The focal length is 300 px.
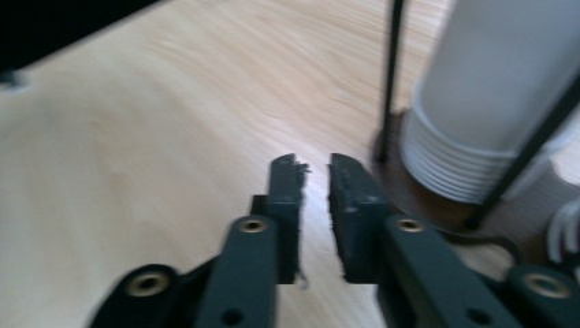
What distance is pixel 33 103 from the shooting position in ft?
1.057

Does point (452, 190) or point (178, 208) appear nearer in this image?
point (452, 190)

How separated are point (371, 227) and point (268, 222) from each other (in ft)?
0.086

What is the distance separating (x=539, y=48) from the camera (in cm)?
10.0

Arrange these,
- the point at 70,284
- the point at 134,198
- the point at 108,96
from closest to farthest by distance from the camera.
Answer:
the point at 70,284
the point at 134,198
the point at 108,96

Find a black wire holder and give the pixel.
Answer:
(391,75)

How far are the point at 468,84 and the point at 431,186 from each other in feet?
0.231

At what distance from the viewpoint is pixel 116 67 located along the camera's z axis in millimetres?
341

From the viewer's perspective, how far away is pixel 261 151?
23.4 centimetres

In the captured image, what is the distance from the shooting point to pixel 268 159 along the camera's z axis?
228mm

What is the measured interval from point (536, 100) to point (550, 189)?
0.285ft

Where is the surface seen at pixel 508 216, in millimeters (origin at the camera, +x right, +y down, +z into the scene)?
(121, 29, 163)

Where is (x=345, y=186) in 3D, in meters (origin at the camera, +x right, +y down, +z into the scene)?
(0.016, 0.006, 0.084)

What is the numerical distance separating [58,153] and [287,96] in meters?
0.215

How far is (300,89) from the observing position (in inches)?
10.63

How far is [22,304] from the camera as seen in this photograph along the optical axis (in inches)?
7.43

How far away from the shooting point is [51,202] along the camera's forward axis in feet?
0.769

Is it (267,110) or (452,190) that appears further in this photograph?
(267,110)
